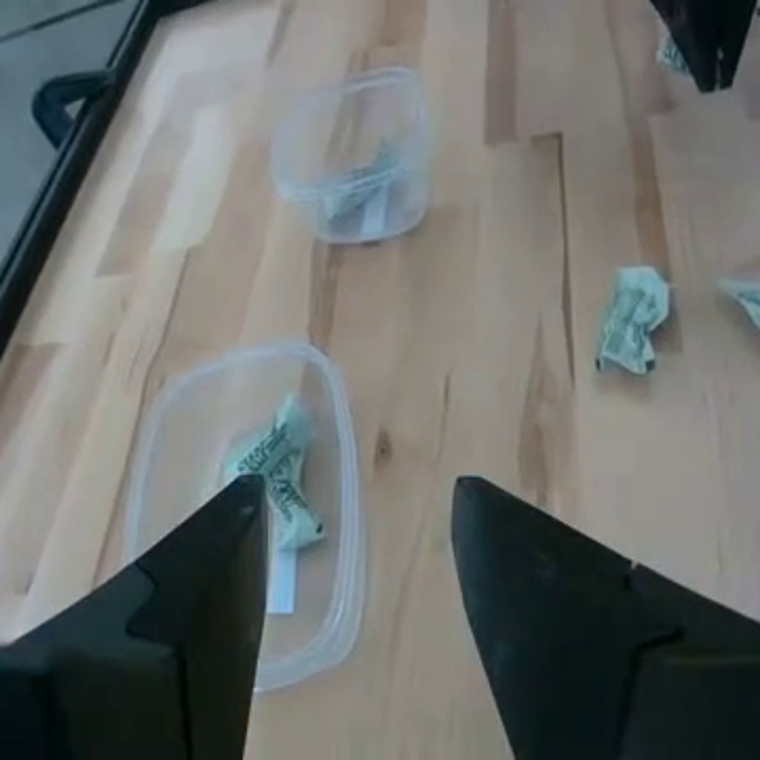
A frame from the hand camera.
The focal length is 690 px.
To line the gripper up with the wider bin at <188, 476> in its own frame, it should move 6.7 centimetres left and 10.6 centimetres down.
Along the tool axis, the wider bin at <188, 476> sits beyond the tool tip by 21.5 centimetres.
